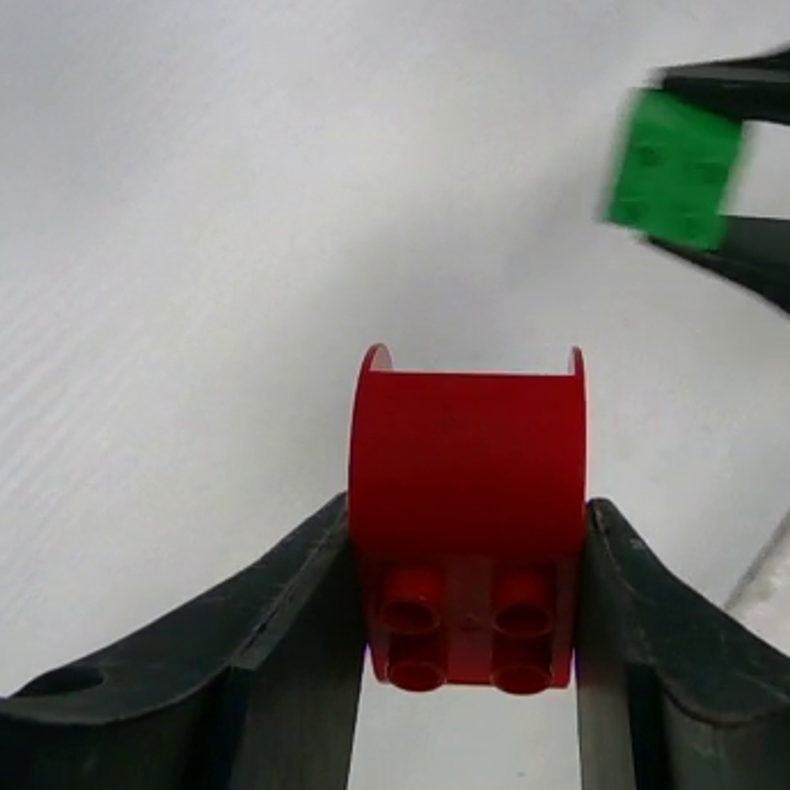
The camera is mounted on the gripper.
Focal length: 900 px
Query: Counting pixel columns from the left edge, does the red round lego at (465, 498) sit in a higher-numbered column than the green brick at (678, 154)?
Result: no
Query: Suppose you list the objects from nearest to farthest relative to the camera. Is the red round lego at (465, 498) listed later than the green brick at (678, 154)?
Result: no
Query: Asked which side of the green brick at (678, 154) the red round lego at (465, 498) is on, which answer would be a lie, right or left?
Result: right
Query: Assuming they are the same real size, which would fill less of this camera's frame, the green brick at (678, 154) or the red round lego at (465, 498)?
Result: the green brick
